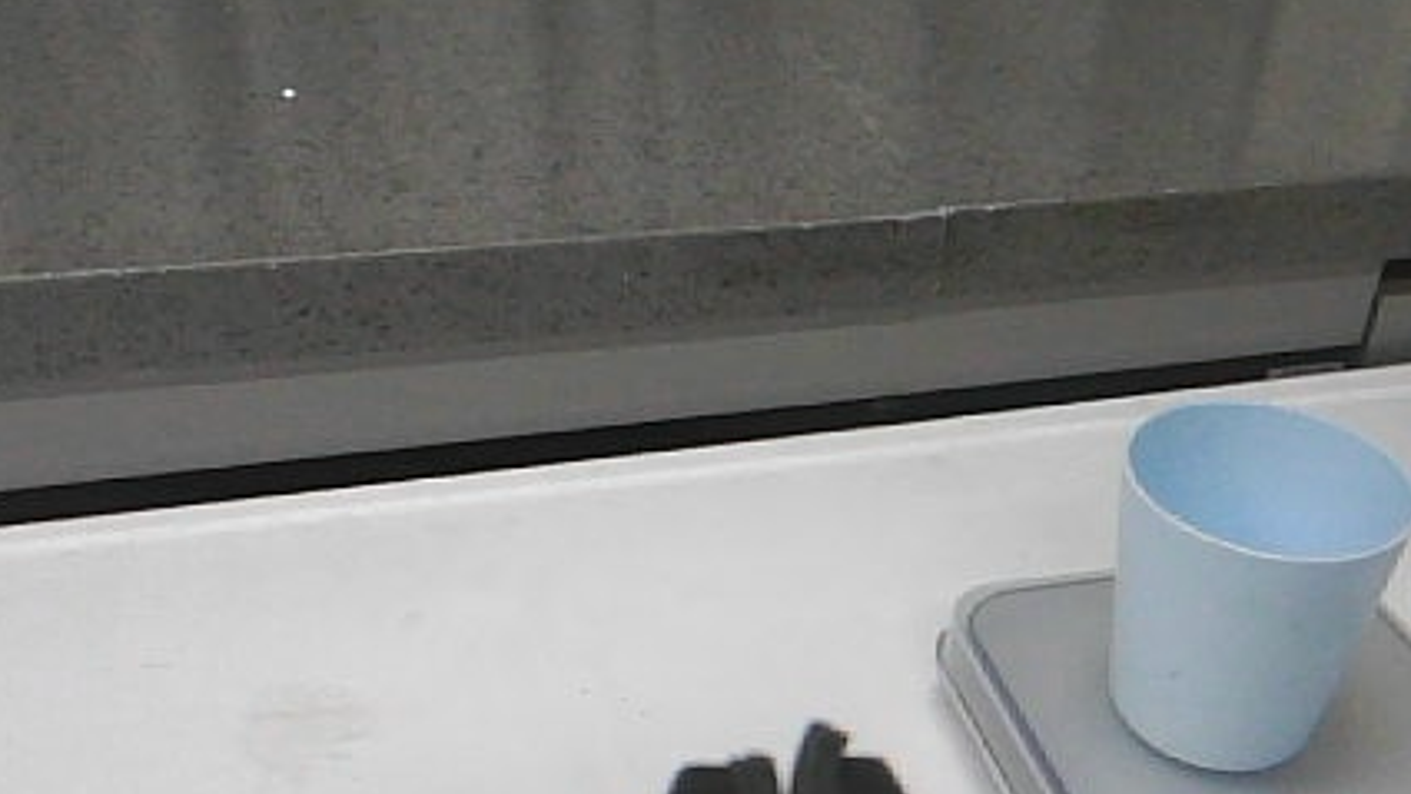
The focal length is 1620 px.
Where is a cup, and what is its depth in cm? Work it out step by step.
Location: (1266, 516)
Edge pixels: (1230, 768), (1281, 410)
Apparent size = √((1281 − 1230)² + (768 − 410)²) = 362 px
Actual size ≈ 9.9 cm
Distance = focal length × actual size / apparent size = 1620 × 9.9 / 362 = 44.3 cm
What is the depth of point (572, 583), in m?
0.567
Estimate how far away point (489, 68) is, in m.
0.716
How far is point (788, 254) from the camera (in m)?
0.600
